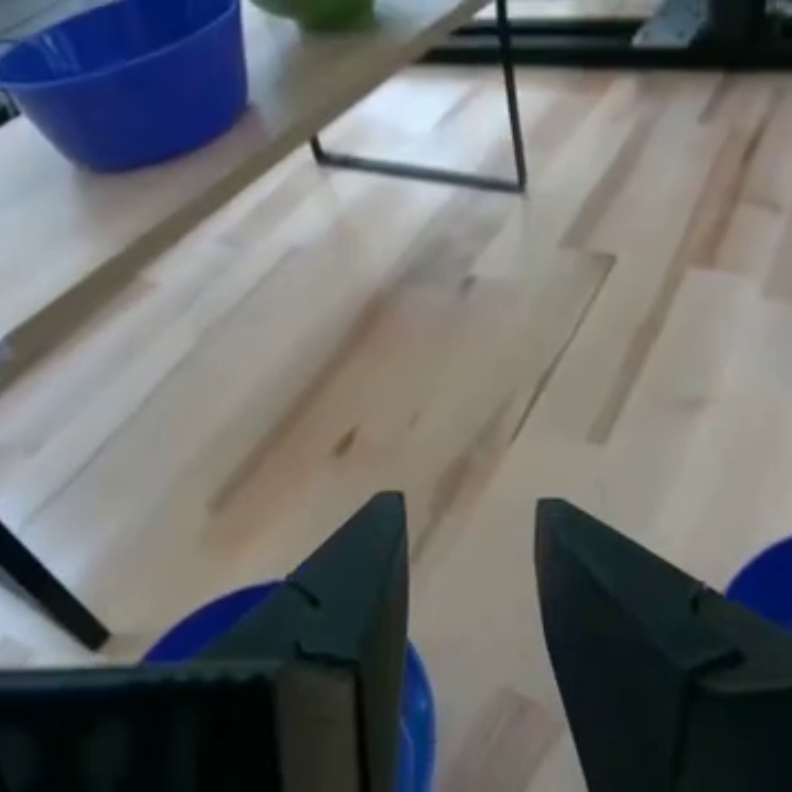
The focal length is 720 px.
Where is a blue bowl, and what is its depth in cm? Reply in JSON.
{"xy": [126, 78], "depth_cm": 28.6}
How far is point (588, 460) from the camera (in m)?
0.350
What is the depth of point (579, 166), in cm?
55.3
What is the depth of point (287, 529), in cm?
34.8
